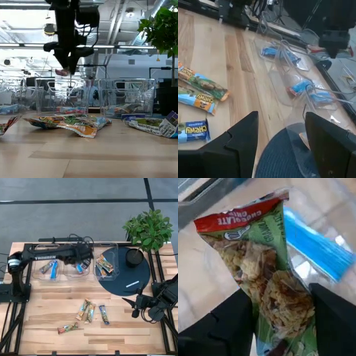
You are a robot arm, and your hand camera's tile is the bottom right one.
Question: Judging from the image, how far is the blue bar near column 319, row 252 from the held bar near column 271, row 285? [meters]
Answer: 0.147

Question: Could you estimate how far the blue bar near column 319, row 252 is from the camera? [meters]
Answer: 0.227

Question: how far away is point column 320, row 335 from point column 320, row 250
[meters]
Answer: 0.146

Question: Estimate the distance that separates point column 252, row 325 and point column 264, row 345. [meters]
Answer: 0.011

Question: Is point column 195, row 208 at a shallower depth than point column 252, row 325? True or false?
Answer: False

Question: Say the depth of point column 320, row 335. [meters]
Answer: 0.091

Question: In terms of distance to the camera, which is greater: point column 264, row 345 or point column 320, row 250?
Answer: point column 320, row 250

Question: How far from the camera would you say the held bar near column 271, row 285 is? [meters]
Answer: 0.090

